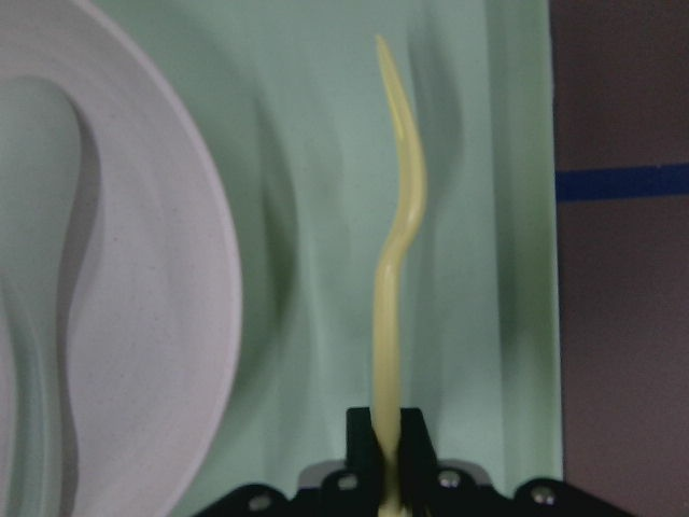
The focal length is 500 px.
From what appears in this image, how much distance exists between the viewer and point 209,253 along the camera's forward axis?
0.508 feet

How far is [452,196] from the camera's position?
0.542ft

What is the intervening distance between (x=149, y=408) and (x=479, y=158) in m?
0.14

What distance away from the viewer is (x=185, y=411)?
0.17 m

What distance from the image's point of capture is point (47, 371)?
17.0cm

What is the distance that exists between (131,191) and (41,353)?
2.53 inches

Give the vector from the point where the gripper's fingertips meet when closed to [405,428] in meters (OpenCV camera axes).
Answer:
(0.005, -0.010, -0.018)

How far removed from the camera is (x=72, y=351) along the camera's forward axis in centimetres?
17.0

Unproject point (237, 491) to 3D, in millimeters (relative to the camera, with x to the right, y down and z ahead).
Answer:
(-24, 50, 108)

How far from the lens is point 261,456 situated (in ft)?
0.57

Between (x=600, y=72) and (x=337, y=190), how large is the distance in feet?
0.31

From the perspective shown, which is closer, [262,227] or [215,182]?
[215,182]

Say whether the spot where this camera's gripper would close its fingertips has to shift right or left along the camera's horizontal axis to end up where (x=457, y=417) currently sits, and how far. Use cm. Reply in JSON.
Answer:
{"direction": "right", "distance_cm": 2.6}

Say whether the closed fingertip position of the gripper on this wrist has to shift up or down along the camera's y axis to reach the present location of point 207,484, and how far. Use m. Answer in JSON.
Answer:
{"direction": "down", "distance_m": 0.021}

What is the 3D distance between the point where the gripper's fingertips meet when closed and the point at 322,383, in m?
0.03

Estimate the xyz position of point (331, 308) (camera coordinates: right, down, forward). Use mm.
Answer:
(-5, 16, 169)

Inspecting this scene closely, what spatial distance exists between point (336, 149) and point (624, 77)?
0.10 metres

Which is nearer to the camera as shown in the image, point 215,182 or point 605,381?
point 215,182

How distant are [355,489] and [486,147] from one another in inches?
4.40

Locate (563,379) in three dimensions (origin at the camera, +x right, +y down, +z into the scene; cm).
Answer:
(7.5, 4.1, 17.2)

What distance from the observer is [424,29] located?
16.2 centimetres

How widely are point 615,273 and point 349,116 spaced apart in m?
0.10

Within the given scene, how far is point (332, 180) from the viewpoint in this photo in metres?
0.17

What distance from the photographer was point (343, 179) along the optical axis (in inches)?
6.53
